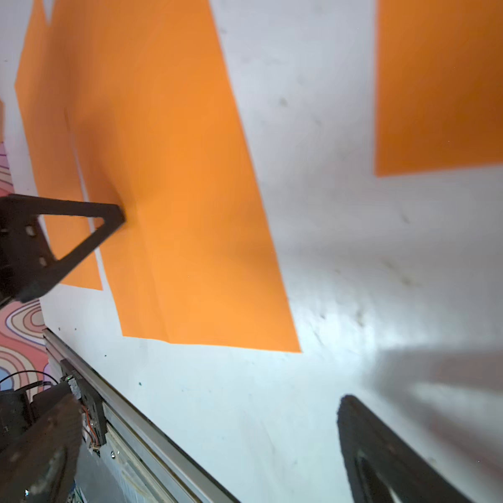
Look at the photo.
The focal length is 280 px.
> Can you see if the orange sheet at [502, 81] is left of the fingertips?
No.
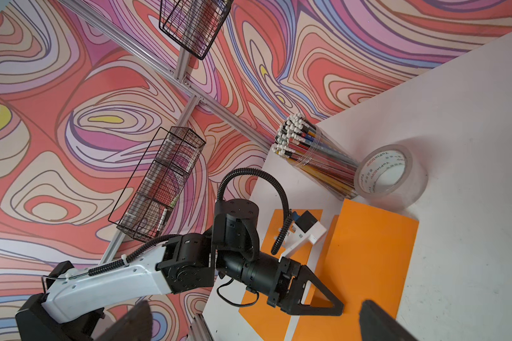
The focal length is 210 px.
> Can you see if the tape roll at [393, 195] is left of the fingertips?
No.
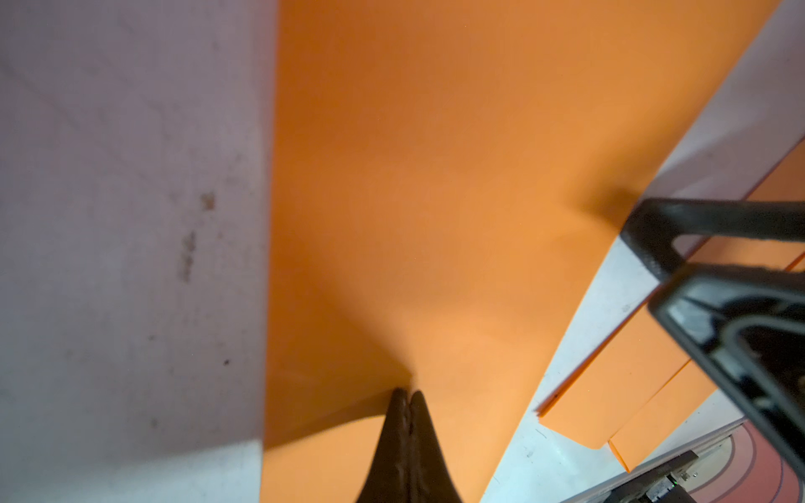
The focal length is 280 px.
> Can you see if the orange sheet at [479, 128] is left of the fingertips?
No.
